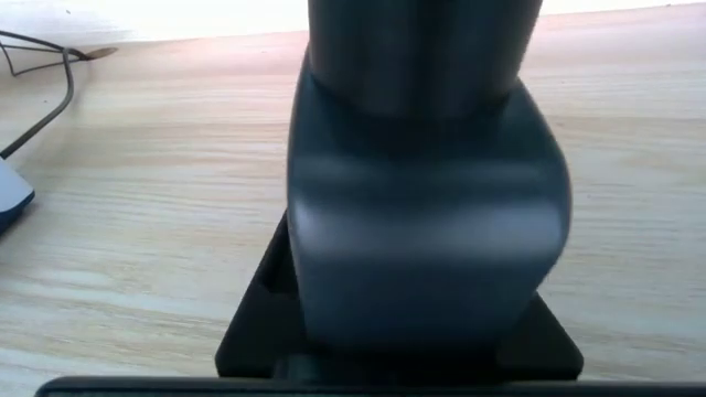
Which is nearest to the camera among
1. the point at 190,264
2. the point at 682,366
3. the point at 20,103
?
the point at 682,366

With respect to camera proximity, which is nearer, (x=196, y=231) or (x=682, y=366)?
(x=682, y=366)

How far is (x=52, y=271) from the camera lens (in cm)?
19.3

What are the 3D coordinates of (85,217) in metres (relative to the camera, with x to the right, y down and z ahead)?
(-0.168, 0.012, 0.226)

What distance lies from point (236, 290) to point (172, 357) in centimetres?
3.8

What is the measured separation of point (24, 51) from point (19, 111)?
218 millimetres

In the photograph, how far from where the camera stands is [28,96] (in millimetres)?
390

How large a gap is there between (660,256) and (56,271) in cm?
30.4

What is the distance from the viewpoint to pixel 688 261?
0.544 feet

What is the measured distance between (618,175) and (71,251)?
1.045 feet

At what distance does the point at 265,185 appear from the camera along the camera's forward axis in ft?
0.783

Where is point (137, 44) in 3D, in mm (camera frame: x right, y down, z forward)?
(-293, -210, 489)

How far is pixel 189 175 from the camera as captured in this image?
0.831 ft

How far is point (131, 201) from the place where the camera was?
0.775 feet

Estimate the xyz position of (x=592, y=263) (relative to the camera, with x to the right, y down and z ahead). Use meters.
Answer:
(0.113, 0.030, 0.170)

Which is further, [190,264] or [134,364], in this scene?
[190,264]

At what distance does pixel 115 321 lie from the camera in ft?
0.545

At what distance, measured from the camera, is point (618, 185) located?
207 millimetres

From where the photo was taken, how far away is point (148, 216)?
0.732 ft

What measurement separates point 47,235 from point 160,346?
12.5cm

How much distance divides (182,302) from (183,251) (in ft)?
0.115

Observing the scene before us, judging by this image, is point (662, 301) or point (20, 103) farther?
point (20, 103)

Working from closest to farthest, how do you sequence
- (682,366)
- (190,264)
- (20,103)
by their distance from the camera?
(682,366)
(190,264)
(20,103)
